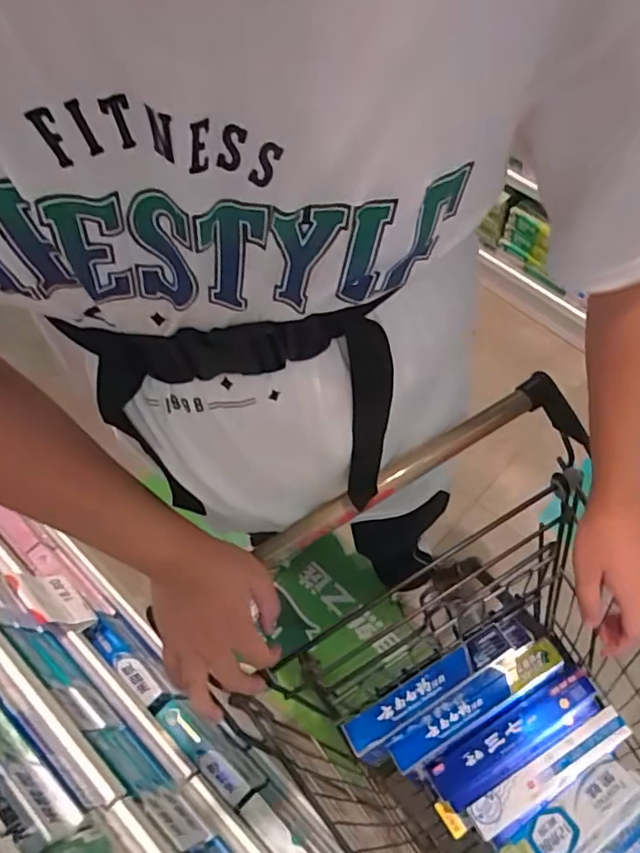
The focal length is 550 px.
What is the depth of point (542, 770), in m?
0.660
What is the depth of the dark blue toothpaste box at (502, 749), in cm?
69.3
